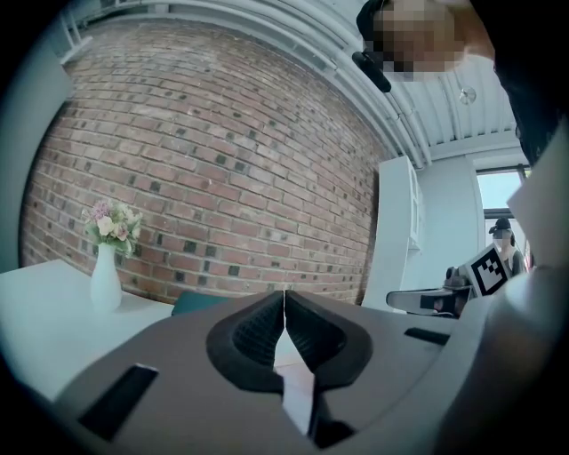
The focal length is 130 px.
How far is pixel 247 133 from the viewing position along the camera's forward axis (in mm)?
537

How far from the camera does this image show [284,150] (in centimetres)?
62.9

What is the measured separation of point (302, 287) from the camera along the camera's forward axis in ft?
2.236

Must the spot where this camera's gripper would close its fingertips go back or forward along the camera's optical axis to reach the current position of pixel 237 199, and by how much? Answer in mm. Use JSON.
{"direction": "forward", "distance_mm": 414}

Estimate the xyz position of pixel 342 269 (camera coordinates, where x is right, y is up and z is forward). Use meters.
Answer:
(0.396, -0.302, 0.850)

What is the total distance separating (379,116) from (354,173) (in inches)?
37.88

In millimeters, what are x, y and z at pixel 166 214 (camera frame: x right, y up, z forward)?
(-423, 39, 394)

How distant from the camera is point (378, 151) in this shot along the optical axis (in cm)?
121.9

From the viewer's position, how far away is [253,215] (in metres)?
0.556

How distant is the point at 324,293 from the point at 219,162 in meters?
0.902

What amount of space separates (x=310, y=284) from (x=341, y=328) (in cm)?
73.1

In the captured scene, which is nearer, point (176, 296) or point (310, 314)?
point (310, 314)

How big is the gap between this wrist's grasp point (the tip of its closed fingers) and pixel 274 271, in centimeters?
51.9

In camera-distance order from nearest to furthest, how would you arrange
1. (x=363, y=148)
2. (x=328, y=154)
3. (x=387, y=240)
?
(x=328, y=154)
(x=387, y=240)
(x=363, y=148)

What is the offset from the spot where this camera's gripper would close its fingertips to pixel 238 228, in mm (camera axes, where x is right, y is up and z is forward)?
(-191, 39, 415)

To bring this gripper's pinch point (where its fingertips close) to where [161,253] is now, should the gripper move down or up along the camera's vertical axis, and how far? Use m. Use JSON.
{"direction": "down", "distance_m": 0.049}

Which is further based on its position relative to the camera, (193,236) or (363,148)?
(363,148)

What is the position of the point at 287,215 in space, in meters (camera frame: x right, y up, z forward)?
(0.015, 0.047, 0.636)

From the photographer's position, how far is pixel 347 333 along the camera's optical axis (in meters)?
0.045

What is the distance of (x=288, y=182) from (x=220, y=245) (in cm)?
42.0

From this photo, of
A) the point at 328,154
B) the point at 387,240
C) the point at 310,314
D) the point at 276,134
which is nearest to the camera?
the point at 310,314

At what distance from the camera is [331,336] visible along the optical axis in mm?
53

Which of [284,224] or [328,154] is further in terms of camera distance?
[328,154]

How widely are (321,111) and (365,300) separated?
1.466 meters

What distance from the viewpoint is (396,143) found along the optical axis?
4.413ft

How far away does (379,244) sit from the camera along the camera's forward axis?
0.926 meters

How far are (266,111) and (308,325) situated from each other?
83.8cm
